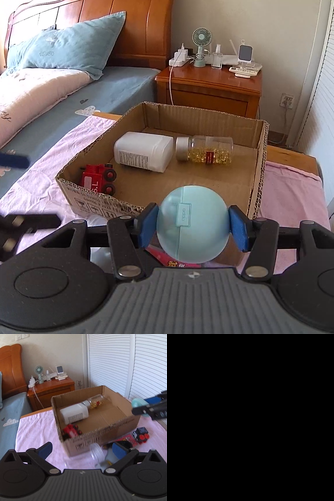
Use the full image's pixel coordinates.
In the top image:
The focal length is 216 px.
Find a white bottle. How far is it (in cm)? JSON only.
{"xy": [143, 151], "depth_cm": 32.2}
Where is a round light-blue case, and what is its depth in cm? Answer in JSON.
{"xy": [192, 224], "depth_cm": 11.7}
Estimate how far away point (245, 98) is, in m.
0.890
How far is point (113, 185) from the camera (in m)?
0.295
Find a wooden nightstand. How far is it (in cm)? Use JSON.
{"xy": [209, 87], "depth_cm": 89.3}
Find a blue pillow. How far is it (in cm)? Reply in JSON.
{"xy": [67, 44], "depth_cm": 88.4}
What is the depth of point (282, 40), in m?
1.008
